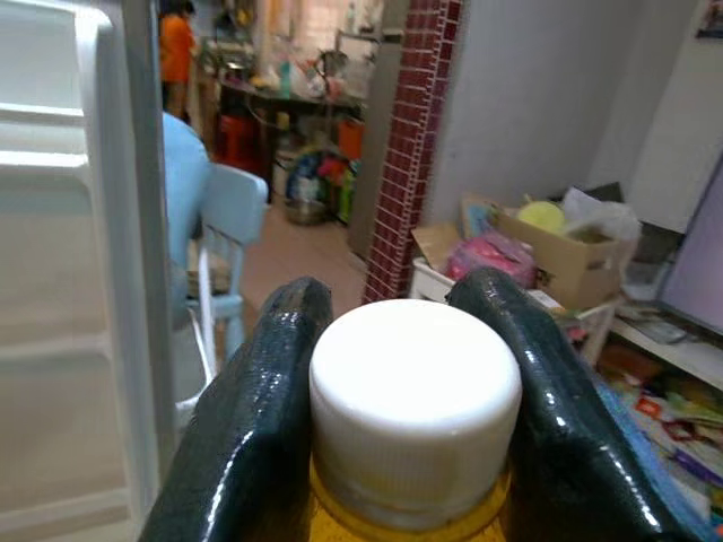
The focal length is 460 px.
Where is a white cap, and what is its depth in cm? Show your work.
Location: (415, 381)
Edges: (313, 414), (515, 414)
Apparent size = 515 - 313 = 202 px
True size: about 2.7 cm
Depth = focal length * true size / apparent size = 460 * 2.7 / 202 = 6.1 cm
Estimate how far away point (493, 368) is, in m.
0.063
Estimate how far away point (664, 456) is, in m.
1.265
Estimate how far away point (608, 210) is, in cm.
119.5
